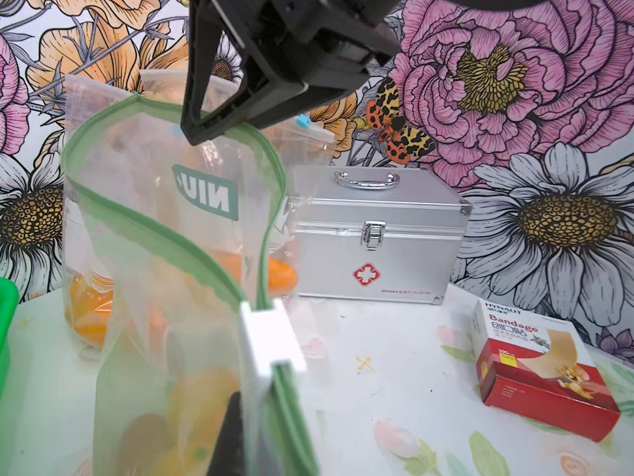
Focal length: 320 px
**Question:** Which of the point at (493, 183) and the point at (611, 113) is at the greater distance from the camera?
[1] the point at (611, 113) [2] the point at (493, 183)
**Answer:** [2] the point at (493, 183)

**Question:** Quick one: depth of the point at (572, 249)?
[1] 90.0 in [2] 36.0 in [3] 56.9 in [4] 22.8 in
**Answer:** [4] 22.8 in

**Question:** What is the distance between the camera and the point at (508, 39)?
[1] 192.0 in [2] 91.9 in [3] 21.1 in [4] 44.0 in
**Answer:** [3] 21.1 in

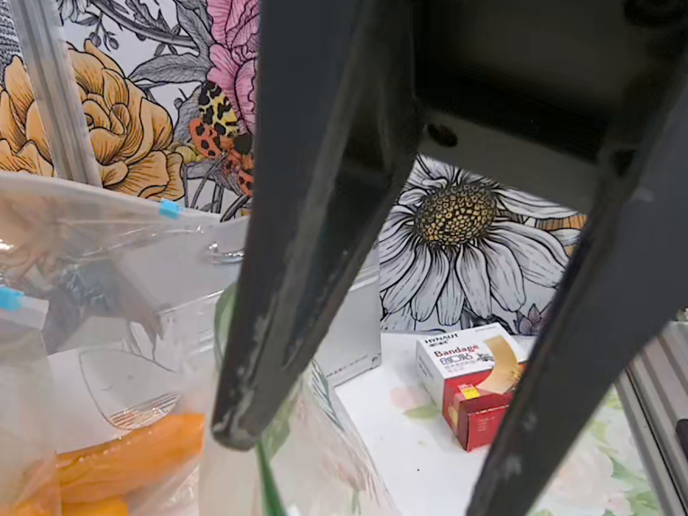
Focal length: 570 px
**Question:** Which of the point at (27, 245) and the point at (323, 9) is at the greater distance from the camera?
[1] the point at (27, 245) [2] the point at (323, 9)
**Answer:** [1] the point at (27, 245)

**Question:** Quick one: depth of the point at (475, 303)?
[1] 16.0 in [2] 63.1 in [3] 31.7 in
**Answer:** [3] 31.7 in

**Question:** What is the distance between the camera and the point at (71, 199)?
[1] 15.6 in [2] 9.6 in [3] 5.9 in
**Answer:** [1] 15.6 in

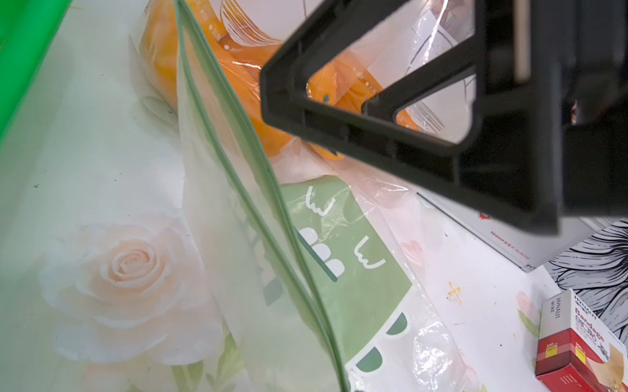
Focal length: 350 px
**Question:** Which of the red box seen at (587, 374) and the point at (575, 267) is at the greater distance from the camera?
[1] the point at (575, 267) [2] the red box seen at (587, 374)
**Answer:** [1] the point at (575, 267)

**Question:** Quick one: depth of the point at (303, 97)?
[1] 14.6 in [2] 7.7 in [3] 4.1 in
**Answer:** [3] 4.1 in

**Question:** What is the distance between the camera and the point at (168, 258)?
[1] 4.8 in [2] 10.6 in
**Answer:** [2] 10.6 in

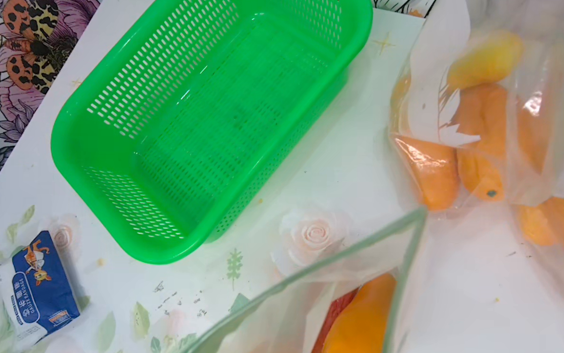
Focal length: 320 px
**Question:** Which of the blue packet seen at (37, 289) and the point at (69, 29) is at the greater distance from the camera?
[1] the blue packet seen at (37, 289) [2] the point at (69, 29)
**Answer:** [2] the point at (69, 29)

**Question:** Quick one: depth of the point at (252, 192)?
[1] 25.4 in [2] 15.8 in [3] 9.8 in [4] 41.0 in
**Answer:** [2] 15.8 in

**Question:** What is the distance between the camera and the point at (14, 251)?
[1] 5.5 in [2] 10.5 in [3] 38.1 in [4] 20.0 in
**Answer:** [4] 20.0 in

